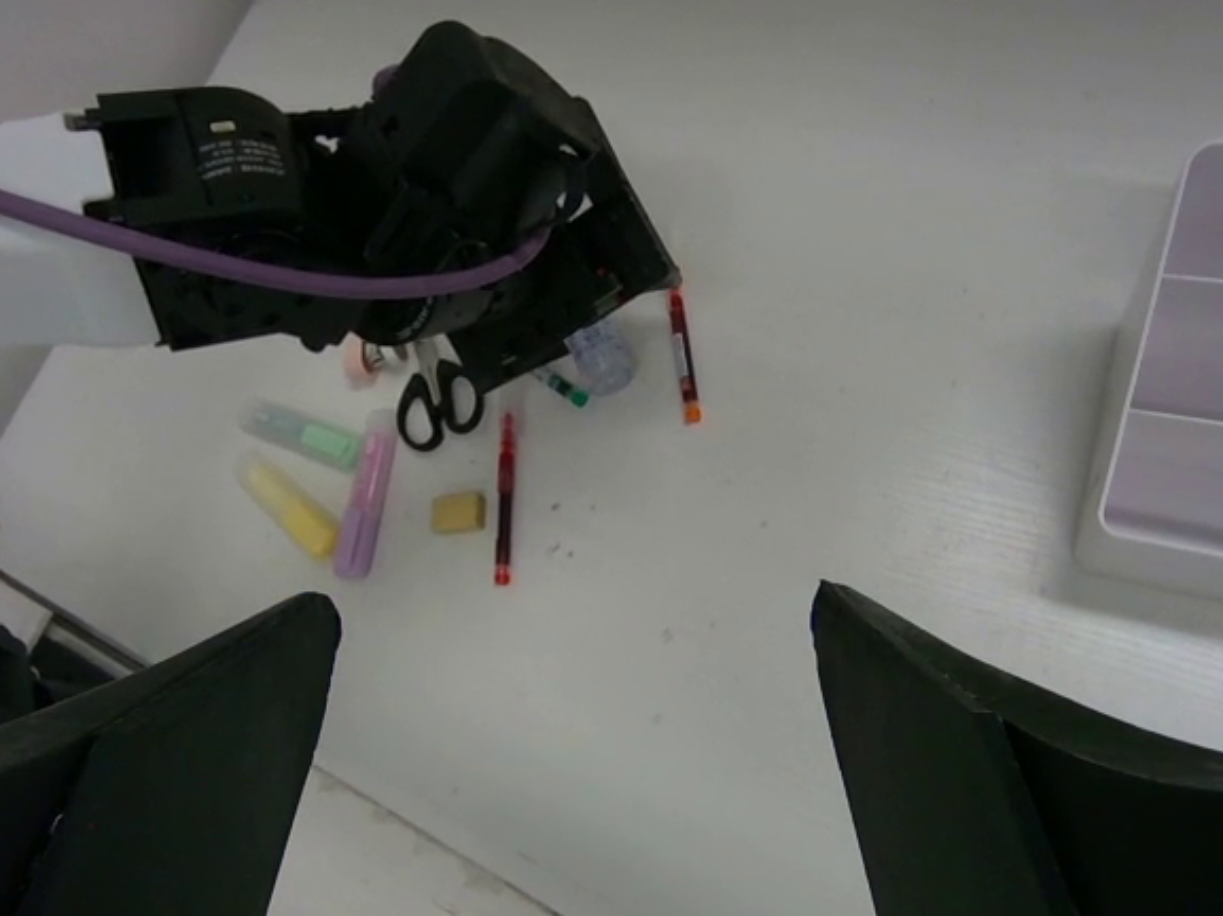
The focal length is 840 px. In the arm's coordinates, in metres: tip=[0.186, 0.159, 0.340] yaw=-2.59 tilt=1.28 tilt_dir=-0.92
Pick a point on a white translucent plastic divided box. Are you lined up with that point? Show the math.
White translucent plastic divided box: at (1179, 509)
Where the gripper would land if it went straight down: (801, 759)
Offset right in the image ≈ 0.192 m
Offset up in the image ≈ 0.106 m
Image right, in the arm's axes = (cos(yaw), sin(yaw)) = (cos(-2.59), sin(-2.59)) = (-0.852, -0.524)
Image up, in the arm's axes = (-sin(yaw), cos(yaw)) = (0.524, -0.852)
Move = offset right · image right + offset up · image up = 0.192 · (-0.852, -0.524) + 0.106 · (0.524, -0.852) = (-0.108, -0.191) m
New position = tip + move = (0.186, 0.159) + (-0.108, -0.191) = (0.078, -0.032) m
Length of the move = √((-0.108)² + (-0.191)²) = 0.219 m
Lined up (within 0.02 m)? 0.219 ≥ 0.02, so no
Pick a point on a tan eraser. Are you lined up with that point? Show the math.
Tan eraser: at (458, 514)
Where the gripper would land if it went straight down: (801, 759)
Offset right in the image ≈ -0.197 m
Offset up in the image ≈ 0.155 m
Image right, in the arm's axes = (cos(yaw), sin(yaw)) = (cos(-2.59), sin(-2.59)) = (-0.852, -0.524)
Image up, in the arm's axes = (-sin(yaw), cos(yaw)) = (0.524, -0.852)
Move = offset right · image right + offset up · image up = -0.197 · (-0.852, -0.524) + 0.155 · (0.524, -0.852) = (0.249, -0.029) m
New position = tip + move = (0.186, 0.159) + (0.249, -0.029) = (0.435, 0.130) m
Length of the move = √(0.249² + (-0.029)²) = 0.251 m
Lined up (within 0.02 m)? 0.251 ≥ 0.02, so no
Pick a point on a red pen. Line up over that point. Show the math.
Red pen: at (689, 397)
Where the gripper would land if it went straight down: (801, 759)
Offset right in the image ≈ -0.045 m
Offset up in the image ≈ 0.212 m
Image right, in the arm's axes = (cos(yaw), sin(yaw)) = (cos(-2.59), sin(-2.59)) = (-0.852, -0.524)
Image up, in the arm's axes = (-sin(yaw), cos(yaw)) = (0.524, -0.852)
Move = offset right · image right + offset up · image up = -0.045 · (-0.852, -0.524) + 0.212 · (0.524, -0.852) = (0.149, -0.157) m
New position = tip + move = (0.186, 0.159) + (0.149, -0.157) = (0.335, 0.002) m
Length of the move = √(0.149² + (-0.157)²) = 0.216 m
Already lined up (within 0.02 m)? 0.216 ≥ 0.02, so no
